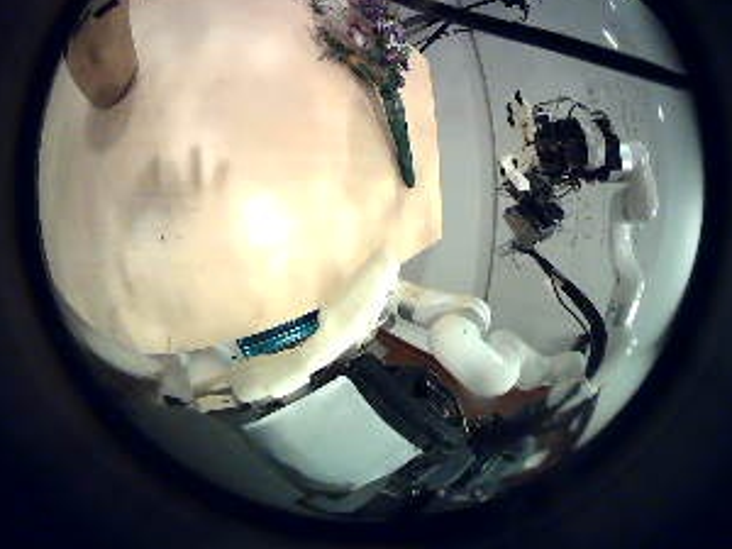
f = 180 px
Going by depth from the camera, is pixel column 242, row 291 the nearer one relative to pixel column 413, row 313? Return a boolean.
true
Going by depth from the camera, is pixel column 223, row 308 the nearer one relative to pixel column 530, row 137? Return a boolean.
false
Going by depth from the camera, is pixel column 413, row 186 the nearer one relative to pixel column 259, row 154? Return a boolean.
false
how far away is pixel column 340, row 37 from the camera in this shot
Relative to the camera, pixel column 340, row 37 sits at a depth of 14.8 centimetres.
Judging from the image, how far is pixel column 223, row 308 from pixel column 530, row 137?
Pixel column 530, row 137 lies at a distance from pixel column 223, row 308 of about 59.6 centimetres.
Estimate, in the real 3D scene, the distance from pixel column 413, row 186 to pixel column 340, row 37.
Measured in 3D, the distance from pixel column 413, row 186 to pixel column 340, row 37 is 46.0 centimetres.
